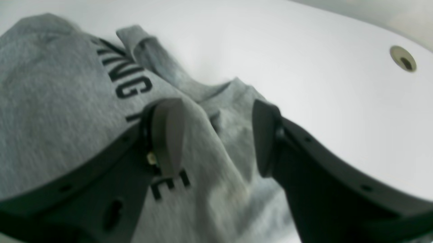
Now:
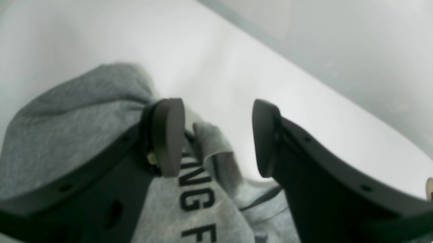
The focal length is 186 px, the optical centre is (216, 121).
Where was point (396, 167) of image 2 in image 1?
[353, 50]
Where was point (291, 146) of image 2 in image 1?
on the gripper
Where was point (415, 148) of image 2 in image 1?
[369, 31]
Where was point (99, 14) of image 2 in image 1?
out of view
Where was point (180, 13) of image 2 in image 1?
out of view
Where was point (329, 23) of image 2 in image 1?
out of view
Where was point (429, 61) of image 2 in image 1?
out of view
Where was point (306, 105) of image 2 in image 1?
[250, 16]
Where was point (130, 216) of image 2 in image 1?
on the gripper
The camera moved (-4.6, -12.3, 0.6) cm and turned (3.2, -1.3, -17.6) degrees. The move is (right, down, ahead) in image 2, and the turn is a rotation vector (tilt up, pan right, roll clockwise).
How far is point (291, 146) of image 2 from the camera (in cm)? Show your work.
Same point in image 1: it moves with the camera, so can't triangulate
Depth by eye ≈ 7.6 cm
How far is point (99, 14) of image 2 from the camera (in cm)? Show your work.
Same point in image 1: out of view, so can't triangulate
Depth by eye ≈ 31.6 cm
